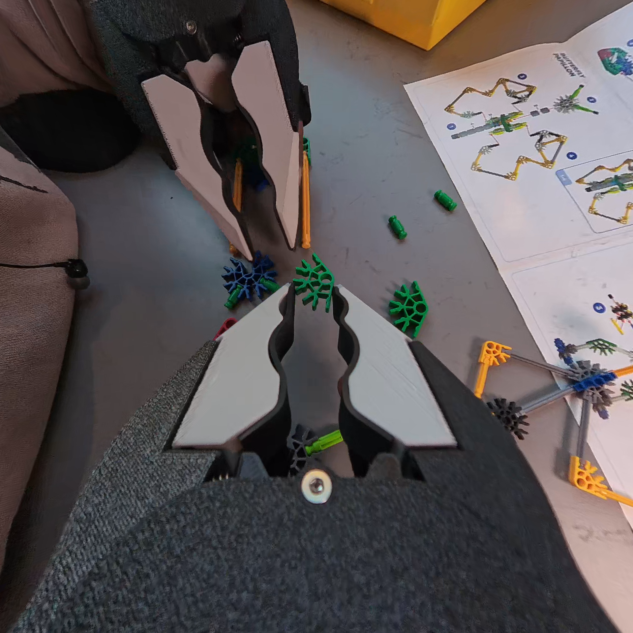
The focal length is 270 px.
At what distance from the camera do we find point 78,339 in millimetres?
186

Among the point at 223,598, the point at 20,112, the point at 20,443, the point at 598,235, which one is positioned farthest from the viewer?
the point at 20,112

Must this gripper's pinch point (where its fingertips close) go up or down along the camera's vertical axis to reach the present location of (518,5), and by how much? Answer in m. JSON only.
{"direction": "up", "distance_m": 0.279}

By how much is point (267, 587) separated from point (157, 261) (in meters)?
0.212

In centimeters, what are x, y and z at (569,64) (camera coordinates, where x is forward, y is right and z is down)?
(22.2, 21.2, -21.1)

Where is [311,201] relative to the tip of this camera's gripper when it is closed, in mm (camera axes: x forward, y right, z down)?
(53, -4, -74)

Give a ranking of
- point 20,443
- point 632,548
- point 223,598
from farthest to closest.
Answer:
point 20,443, point 632,548, point 223,598

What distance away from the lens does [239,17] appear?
5.08 inches

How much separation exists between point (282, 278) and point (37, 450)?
184 millimetres

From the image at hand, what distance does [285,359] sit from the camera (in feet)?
0.561

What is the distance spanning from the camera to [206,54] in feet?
0.457

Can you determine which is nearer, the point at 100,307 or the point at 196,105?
the point at 196,105

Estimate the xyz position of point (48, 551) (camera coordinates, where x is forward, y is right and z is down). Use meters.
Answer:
(0.148, -0.149, 0.131)

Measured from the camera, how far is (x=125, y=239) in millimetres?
209

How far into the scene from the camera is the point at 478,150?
206mm

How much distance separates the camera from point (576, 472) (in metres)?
0.134

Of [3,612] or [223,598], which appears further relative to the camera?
[3,612]

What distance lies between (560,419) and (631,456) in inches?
1.37

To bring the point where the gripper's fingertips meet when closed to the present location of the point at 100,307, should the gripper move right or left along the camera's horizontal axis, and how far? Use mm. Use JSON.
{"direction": "left", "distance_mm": 156}

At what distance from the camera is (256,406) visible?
0.072 meters

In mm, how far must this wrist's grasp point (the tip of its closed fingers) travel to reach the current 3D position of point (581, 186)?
207

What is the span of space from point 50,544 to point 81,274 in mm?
161

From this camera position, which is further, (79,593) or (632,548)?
(632,548)

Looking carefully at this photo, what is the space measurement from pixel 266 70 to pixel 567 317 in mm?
222

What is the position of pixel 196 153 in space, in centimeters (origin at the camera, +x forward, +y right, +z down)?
(14.6, -6.6, -9.0)

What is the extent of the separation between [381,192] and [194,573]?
22.2 cm

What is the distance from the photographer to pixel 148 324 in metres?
0.186
